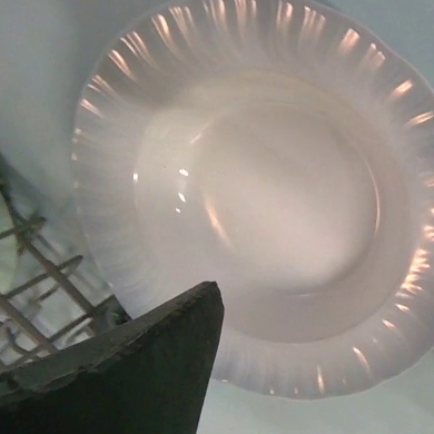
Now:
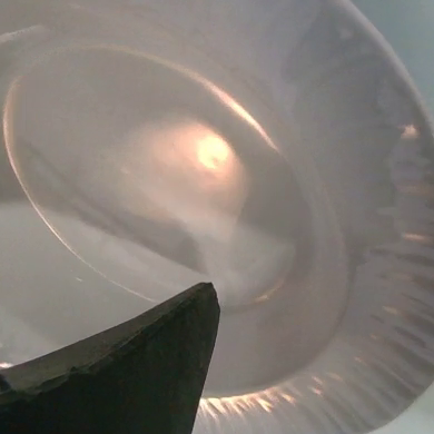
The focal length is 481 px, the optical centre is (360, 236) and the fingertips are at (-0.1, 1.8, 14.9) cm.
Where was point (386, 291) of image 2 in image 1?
[407, 286]
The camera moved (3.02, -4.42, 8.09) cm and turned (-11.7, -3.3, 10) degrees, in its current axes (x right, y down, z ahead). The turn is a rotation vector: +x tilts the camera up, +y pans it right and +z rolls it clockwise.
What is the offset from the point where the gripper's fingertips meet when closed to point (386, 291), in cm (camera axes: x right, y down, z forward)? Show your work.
Same point in image 1: (407, 286)
Lens distortion: small
With the camera's turn undone = (407, 286) rotated by (11.7, 3.3, -10) degrees = (435, 176)
Disparity in y = 176 - 291 = -115 px
Pixels from centre = 176 - 236 = -60 px
Depth = (focal length × move down - pixels from centre × move ahead) / disparity = (481 × (-4.42) - (-60) × 8.09) / (-115) = (-2126.02 - (-485.4)) / (-115) = -1640.62 / (-115) = 14.3 cm
Right of the camera = (x - centre x) × depth / focal length = (386 - 360) × 14.3 / 481 = 0.8 cm
Down from the camera = (y - centre y) × depth / focal length = (291 - 236) × 14.3 / 481 = 1.6 cm
From the fingertips = (right, down, depth) - fingertips = (0.8, 1.6, 14.3) - (-0.1, 1.8, 14.9) = (0.9, -0.2, -0.6) cm
Would closing now pinch that exact spot? yes
